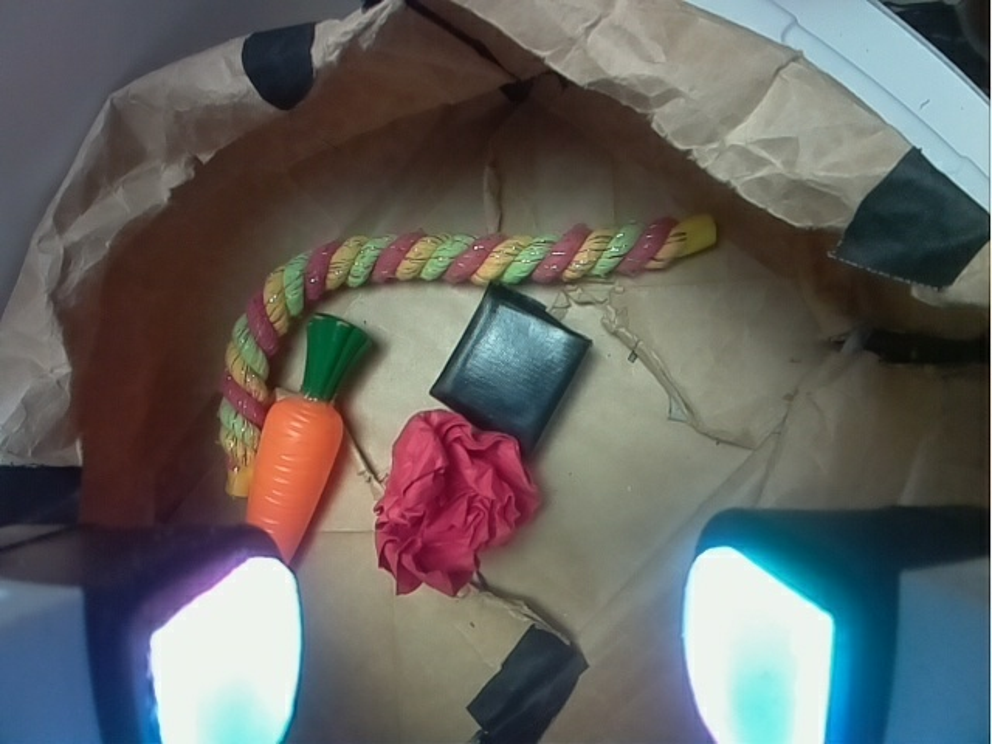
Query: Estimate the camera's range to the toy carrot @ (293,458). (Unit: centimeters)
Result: About 19 cm from the camera.
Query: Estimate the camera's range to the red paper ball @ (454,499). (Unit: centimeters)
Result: About 16 cm from the camera.
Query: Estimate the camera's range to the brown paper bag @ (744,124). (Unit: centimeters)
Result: About 9 cm from the camera.
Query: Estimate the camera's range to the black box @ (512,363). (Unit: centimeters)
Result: About 18 cm from the camera.
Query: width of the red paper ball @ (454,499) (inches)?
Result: Looks like 2 in.
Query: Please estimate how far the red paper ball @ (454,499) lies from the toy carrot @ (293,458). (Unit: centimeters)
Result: Around 7 cm.
